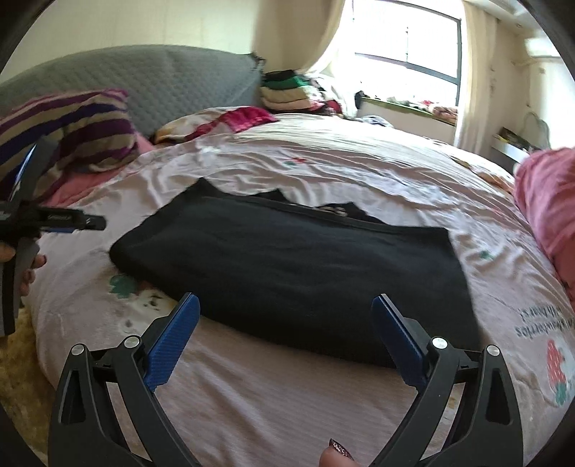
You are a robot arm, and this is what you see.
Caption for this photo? Dark garment on a bed
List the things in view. A bed with a floral cover, a dark garment, a stack of folded cloth, pillows, a headboard, a window, curtains and black grippers.
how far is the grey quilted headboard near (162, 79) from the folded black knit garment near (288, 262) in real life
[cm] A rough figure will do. approx. 120 centimeters
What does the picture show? A dark piece of clothing lies on a bed with a floral cover, with black gripper jaws in the foreground and a bright window behind.
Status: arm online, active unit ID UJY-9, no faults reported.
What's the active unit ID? The active unit ID is UJY-9.
